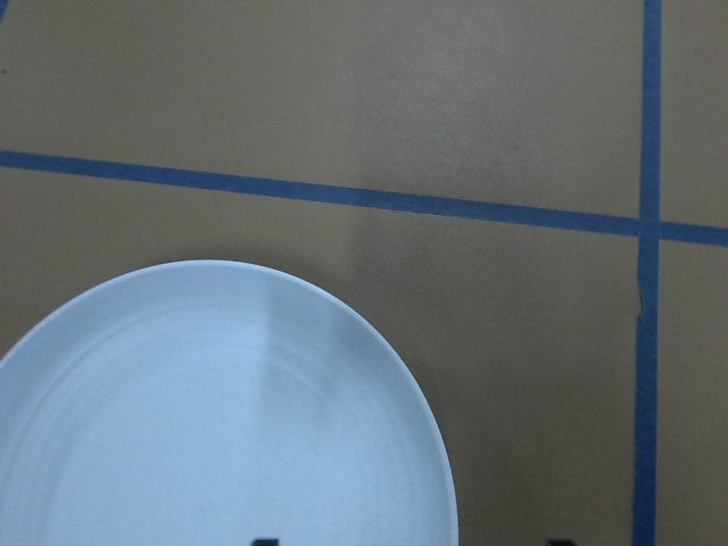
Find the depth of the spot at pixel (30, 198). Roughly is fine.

30 cm

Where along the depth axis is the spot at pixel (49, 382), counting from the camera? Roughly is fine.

25 cm

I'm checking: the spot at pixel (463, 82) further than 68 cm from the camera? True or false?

False

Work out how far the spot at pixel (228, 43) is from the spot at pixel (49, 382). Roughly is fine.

21 cm

